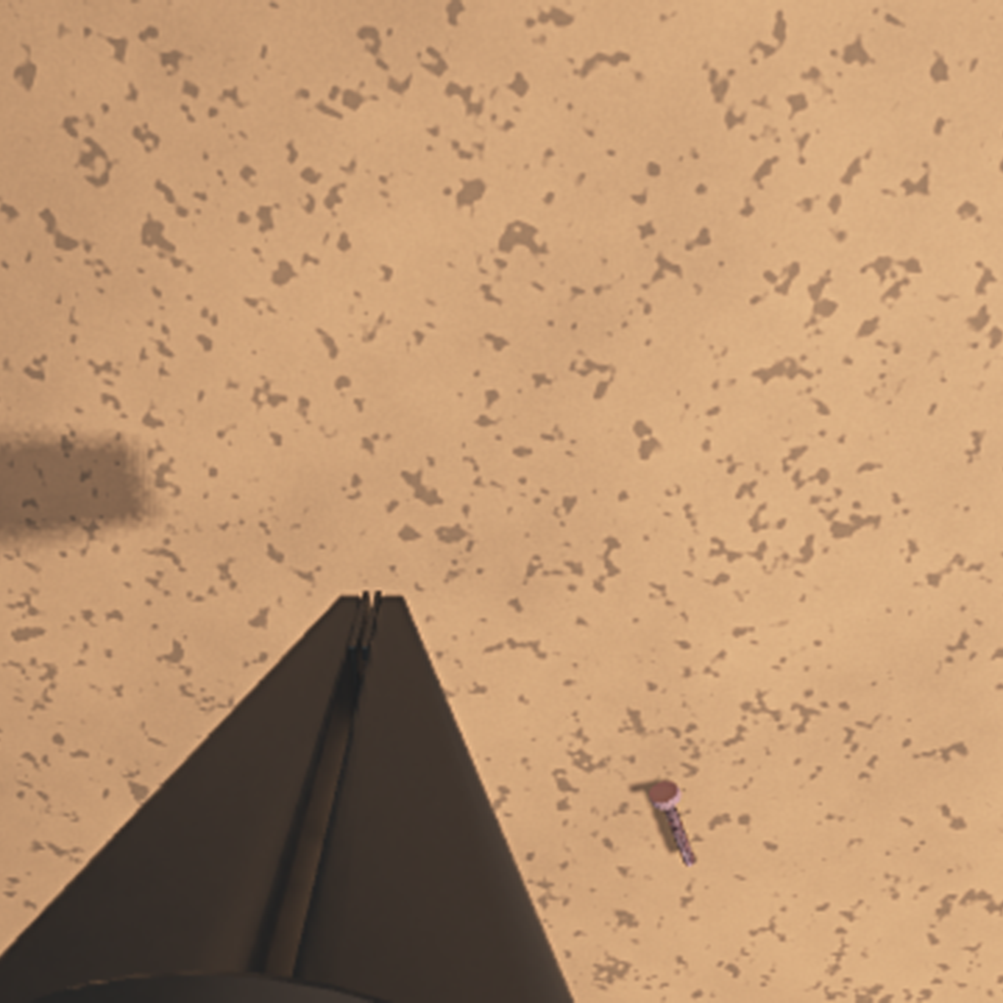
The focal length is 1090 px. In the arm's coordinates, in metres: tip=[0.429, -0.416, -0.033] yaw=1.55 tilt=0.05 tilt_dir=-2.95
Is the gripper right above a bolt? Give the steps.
Bolt: at (667, 803)
Where the gripper would land: (418, 479)
Offset right in the picture ≈ 0.054 m
Offset up in the picture ≈ -0.079 m
Picture right, in the arm's axes = (cos(yaw), sin(yaw)) = (cos(1.55), sin(1.55)) = (0.021, 1.000)
Picture up, in the arm's axes = (-sin(yaw), cos(yaw)) = (-1.000, 0.021)
Move = offset right × picture right + offset up × picture up = 0.054 × (0.021, 1.000) + (-0.079) × (-1.000, 0.021) = (0.080, 0.052) m
Goal = tip + move = (0.429, -0.416) + (0.080, 0.052) = (0.509, -0.364) m
Distance to move = √(0.080² + 0.052²) = 0.095 m
Lined up (within 0.02 m)? 0.095 ≥ 0.02, so no
